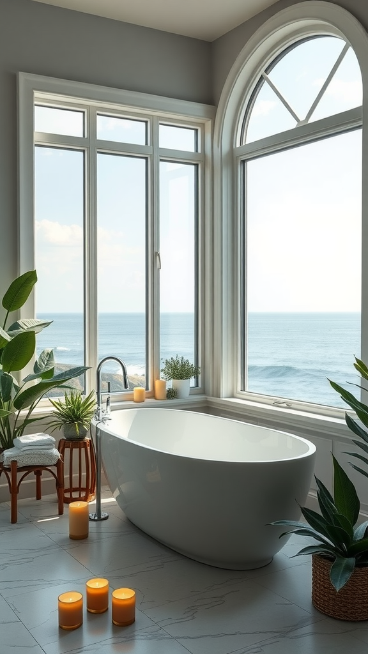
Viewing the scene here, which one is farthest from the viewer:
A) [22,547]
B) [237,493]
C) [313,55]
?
[313,55]

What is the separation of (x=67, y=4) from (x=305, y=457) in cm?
327

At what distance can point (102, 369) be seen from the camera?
445 centimetres

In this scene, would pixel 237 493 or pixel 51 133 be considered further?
pixel 51 133

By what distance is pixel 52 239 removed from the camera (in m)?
4.30

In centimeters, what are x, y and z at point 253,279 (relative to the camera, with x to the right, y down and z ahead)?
(51, -35, 461)

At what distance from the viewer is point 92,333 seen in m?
4.43

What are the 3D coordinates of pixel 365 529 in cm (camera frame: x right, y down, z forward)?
(75, 84, 260)

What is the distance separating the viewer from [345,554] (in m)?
2.53

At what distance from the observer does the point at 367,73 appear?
3.44 m

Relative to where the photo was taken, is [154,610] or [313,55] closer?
[154,610]

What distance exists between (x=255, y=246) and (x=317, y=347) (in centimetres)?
97

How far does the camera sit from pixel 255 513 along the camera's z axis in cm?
276

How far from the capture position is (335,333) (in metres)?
3.86

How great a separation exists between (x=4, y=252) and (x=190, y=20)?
209 cm

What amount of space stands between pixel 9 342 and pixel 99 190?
1383mm

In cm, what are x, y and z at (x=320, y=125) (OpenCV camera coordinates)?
(83, -123, 385)

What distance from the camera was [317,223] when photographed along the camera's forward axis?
3.96 m

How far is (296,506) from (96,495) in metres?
1.59

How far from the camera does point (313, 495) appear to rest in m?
3.82

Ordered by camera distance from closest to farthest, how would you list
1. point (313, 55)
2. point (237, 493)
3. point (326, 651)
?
1. point (326, 651)
2. point (237, 493)
3. point (313, 55)

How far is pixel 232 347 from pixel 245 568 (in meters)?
2.06

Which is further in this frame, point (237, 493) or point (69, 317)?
point (69, 317)
